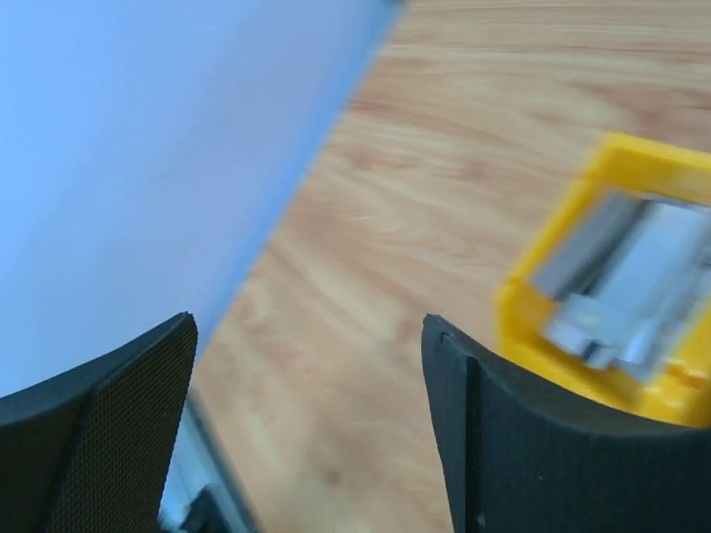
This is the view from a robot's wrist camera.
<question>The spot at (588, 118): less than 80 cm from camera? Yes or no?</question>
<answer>yes</answer>
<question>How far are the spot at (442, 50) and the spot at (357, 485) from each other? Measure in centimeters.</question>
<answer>about 52.1 cm</answer>
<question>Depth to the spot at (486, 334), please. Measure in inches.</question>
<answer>about 17.1 in</answer>
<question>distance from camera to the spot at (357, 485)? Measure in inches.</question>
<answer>about 18.3 in</answer>
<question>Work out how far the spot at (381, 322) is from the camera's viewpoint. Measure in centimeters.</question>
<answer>about 52.0 cm</answer>
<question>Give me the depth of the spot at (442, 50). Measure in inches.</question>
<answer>about 24.0 in</answer>
